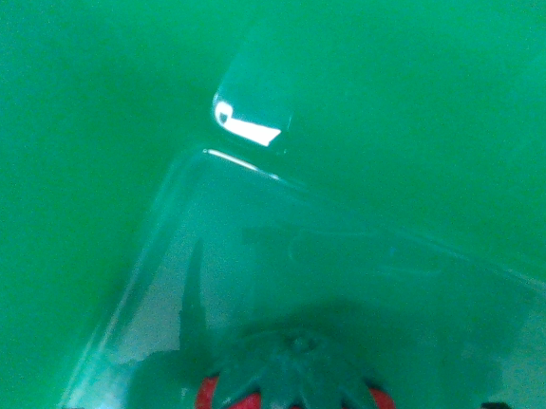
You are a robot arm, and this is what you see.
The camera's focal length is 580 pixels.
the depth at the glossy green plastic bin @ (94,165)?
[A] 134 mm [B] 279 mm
[A] 134 mm
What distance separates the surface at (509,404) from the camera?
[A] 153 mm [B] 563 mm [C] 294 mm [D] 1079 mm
[A] 153 mm
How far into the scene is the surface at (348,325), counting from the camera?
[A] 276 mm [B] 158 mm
[B] 158 mm
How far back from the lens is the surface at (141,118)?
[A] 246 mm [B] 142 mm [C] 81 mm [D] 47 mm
[B] 142 mm
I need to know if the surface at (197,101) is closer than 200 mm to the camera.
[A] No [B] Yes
[B] Yes
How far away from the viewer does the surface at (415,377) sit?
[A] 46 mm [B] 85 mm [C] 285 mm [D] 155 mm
[D] 155 mm
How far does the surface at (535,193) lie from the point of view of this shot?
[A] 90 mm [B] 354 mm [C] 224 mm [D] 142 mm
[D] 142 mm
